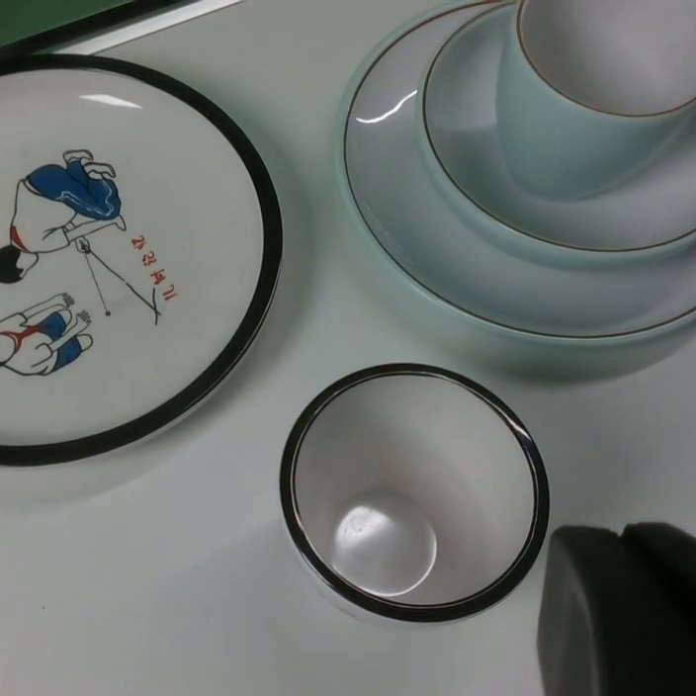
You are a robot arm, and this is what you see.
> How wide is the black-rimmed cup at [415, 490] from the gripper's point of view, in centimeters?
7.8 cm.
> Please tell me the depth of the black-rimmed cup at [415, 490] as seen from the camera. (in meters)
0.319 m.
